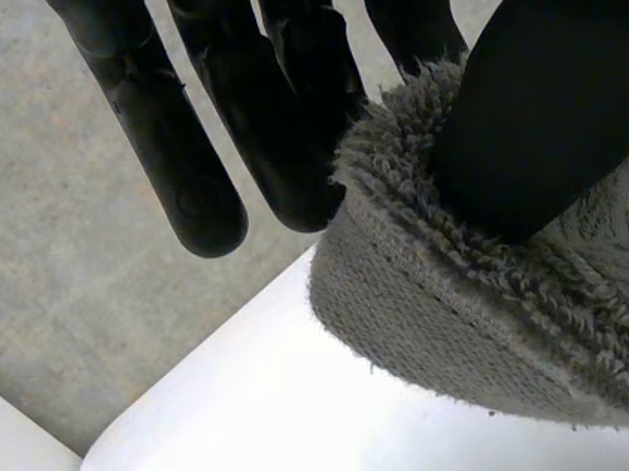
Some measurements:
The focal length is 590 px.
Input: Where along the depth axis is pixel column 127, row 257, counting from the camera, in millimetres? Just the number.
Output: 645
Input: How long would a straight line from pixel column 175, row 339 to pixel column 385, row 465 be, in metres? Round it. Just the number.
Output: 0.42
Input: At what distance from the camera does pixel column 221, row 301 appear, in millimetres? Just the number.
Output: 675
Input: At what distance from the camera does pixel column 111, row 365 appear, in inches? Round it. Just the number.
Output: 26
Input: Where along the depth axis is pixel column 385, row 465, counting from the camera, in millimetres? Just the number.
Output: 296
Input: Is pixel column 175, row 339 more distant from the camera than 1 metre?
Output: nope
